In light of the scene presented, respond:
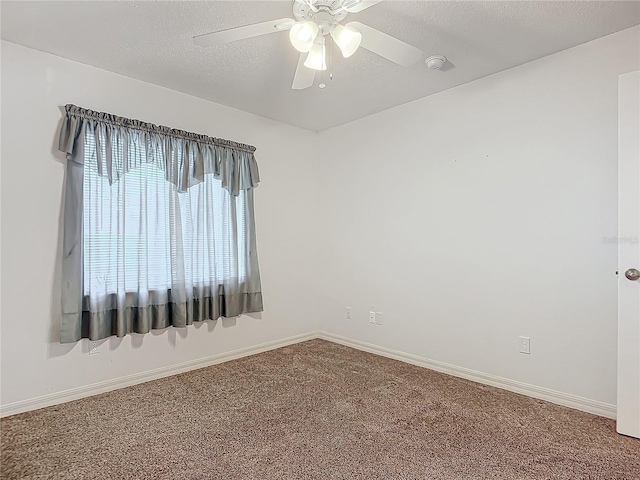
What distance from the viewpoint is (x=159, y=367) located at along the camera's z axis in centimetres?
303

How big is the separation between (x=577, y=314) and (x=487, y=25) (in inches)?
76.1

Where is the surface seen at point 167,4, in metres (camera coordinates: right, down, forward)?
(-0.84, -1.29, 2.03)

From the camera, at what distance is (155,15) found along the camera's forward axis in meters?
2.13

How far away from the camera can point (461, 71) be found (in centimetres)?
283

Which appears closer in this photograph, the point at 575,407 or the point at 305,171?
the point at 575,407

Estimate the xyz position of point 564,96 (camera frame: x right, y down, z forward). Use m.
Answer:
(1.67, -0.98, 2.53)

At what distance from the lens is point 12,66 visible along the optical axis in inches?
94.8

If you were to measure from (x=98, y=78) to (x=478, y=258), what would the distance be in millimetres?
3212

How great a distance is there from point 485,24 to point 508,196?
119cm

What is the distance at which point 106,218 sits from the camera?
2.70 metres

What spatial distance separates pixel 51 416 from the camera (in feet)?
7.67

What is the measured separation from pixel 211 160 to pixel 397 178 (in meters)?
1.73

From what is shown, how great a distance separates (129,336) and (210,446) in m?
1.30

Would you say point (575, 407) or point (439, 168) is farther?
point (439, 168)

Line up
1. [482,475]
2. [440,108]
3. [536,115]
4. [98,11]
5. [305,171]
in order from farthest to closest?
[305,171] > [440,108] > [536,115] > [98,11] > [482,475]

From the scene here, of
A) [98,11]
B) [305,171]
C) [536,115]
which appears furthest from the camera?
[305,171]

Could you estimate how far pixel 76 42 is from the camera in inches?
94.9

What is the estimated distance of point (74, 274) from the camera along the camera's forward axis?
8.36ft

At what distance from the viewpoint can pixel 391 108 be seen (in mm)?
3578

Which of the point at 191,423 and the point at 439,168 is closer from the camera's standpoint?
the point at 191,423

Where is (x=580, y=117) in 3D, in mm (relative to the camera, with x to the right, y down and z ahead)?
(1727, -812, 2459)

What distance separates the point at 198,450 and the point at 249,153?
2.57 metres
